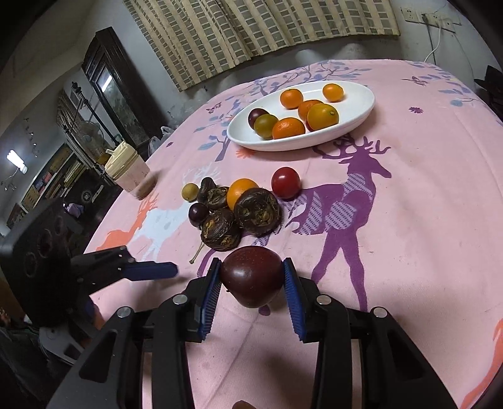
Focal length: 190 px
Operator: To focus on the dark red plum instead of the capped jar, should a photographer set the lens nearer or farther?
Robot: nearer
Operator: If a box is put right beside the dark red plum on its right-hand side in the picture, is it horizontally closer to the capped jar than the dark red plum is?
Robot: no
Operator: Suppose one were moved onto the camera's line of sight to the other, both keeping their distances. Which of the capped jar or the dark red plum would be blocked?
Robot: the capped jar
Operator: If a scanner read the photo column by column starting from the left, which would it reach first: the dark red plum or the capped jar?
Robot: the capped jar
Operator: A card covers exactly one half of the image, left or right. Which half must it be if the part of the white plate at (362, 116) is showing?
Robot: left
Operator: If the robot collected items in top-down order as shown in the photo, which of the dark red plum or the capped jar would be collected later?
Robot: the dark red plum
